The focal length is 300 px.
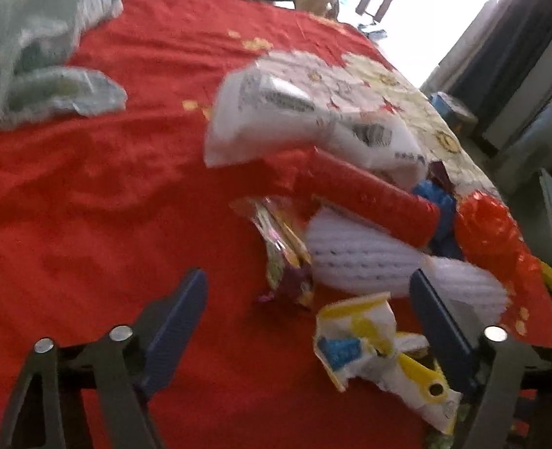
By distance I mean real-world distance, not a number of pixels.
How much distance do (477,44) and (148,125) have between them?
6.844 ft

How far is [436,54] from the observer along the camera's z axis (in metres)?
1.84

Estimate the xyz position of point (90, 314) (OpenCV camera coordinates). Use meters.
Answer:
(-0.093, 0.046, 0.125)

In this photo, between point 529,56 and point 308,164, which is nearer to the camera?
point 308,164

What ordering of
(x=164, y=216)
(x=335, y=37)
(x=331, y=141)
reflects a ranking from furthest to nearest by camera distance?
(x=335, y=37), (x=331, y=141), (x=164, y=216)

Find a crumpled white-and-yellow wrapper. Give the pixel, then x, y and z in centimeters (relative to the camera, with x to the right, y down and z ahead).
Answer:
(361, 337), at (4.0, 5.6, 13.6)

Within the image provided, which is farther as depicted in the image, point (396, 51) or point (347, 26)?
point (396, 51)

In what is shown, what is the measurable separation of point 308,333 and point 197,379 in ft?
0.21

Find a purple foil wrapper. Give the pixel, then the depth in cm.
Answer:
[283,259], 14.8 cm

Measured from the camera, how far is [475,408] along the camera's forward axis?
0.05 meters

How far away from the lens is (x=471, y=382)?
0.185 ft

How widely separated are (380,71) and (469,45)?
1.70 m

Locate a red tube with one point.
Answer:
(371,190)

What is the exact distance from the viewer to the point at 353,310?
0.14 meters

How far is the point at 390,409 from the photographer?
0.14 m

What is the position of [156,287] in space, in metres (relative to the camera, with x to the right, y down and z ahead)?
(-0.062, 0.033, 0.145)

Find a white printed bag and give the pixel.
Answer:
(293, 112)

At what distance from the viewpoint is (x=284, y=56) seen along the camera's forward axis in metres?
0.34

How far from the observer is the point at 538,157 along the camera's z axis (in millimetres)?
1304

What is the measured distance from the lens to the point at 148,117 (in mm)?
206

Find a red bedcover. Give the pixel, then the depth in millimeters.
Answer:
(92, 190), 161 millimeters

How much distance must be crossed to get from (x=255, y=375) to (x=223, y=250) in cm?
7.1
